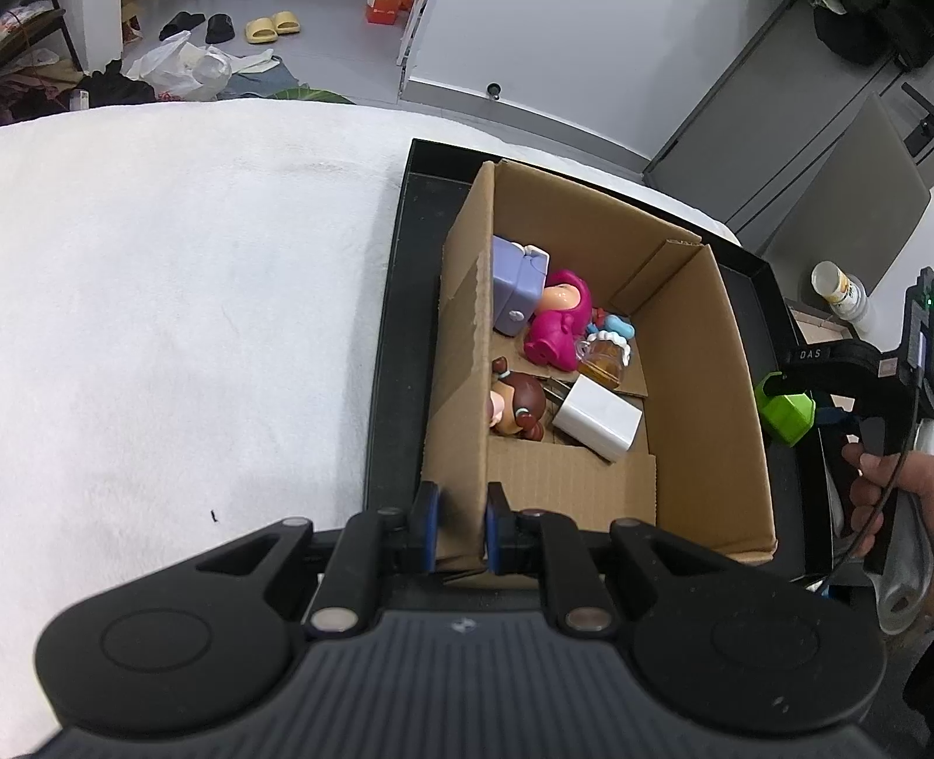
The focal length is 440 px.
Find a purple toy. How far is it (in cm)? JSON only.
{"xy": [517, 280], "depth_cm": 24.2}
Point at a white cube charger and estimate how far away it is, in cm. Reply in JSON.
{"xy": [598, 418], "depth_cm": 24.3}
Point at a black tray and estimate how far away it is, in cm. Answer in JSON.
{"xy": [397, 326], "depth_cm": 26.1}
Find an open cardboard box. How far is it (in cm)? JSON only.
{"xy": [700, 380], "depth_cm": 23.9}
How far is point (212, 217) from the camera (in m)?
0.252
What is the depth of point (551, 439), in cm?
25.5
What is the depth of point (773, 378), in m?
0.294
